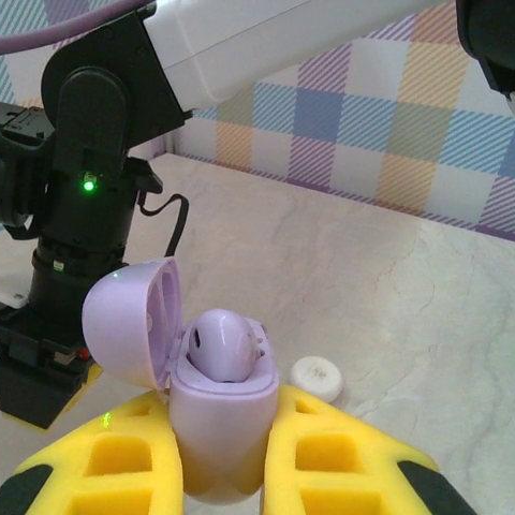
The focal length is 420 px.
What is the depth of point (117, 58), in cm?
20.2
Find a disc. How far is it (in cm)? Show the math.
Position in the image: (318, 374)
Edges: (294, 364), (342, 388)
Apparent size = sqrt((342 - 294)**2 + (388 - 364)**2) = 54 px
Real size ~ 4.8 cm
Distance = focal length * real size / apparent size = 420 * 4.8 / 54 = 37.3 cm
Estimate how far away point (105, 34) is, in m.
0.197
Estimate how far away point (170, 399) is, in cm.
7.5
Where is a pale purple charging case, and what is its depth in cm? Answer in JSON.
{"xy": [221, 429], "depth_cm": 6.9}
